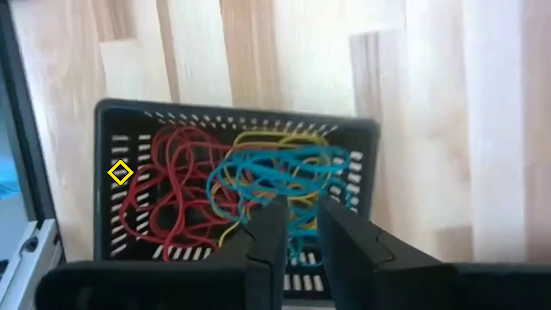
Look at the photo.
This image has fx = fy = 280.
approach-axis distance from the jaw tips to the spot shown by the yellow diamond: 6.0 cm
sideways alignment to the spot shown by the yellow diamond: left by 10.6 cm
